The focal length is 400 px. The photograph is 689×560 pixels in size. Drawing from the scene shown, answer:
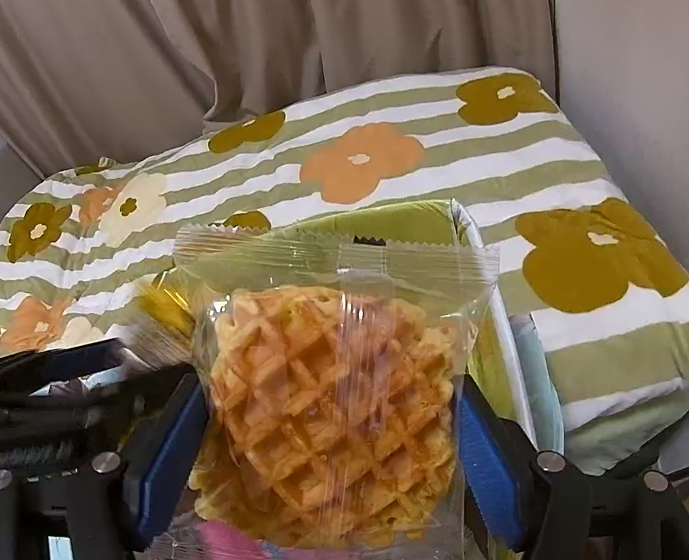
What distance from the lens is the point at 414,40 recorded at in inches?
43.83

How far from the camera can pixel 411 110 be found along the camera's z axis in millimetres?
959

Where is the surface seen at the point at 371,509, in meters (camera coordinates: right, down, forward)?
(0.008, 0.063, 0.096)

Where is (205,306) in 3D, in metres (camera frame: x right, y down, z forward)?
(-0.039, 0.008, 0.107)

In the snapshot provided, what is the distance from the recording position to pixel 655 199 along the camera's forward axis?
2.227 ft

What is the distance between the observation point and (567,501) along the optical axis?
61 mm

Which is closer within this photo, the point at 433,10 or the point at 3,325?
the point at 3,325

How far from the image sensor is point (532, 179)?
26.50 inches

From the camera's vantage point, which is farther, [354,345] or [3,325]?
[3,325]

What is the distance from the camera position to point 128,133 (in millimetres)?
1400

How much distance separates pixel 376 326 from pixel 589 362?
0.440 metres

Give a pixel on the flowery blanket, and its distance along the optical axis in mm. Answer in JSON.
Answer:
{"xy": [389, 163], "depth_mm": 851}

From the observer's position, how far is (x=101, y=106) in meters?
1.280

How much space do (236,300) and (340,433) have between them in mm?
45

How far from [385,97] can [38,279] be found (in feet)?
3.897

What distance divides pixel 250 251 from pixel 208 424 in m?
0.050

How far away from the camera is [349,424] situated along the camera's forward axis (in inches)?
3.77

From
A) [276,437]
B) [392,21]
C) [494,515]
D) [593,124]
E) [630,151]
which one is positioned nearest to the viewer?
[494,515]
